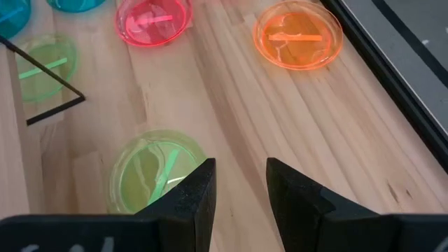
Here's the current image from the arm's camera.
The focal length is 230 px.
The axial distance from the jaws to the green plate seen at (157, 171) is 21 cm.
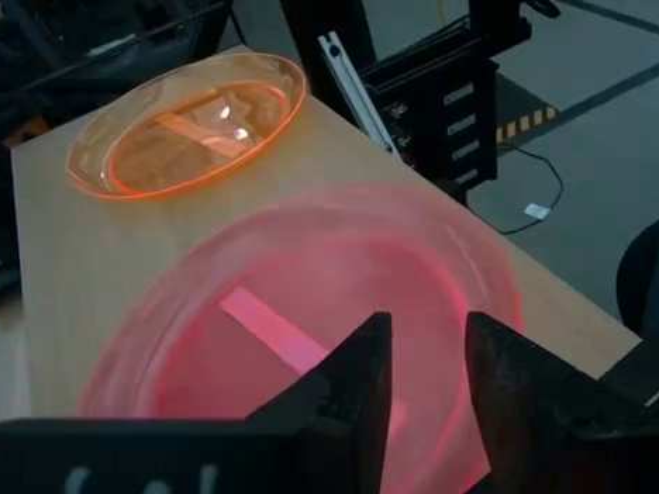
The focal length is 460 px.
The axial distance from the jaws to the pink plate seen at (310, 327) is 7 cm.
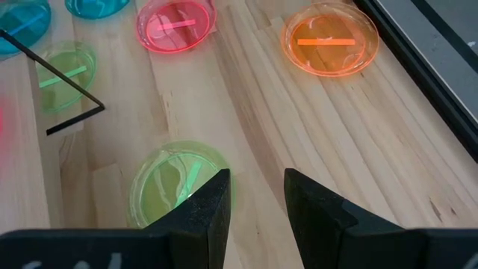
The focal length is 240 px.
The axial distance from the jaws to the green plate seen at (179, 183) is 21 cm.
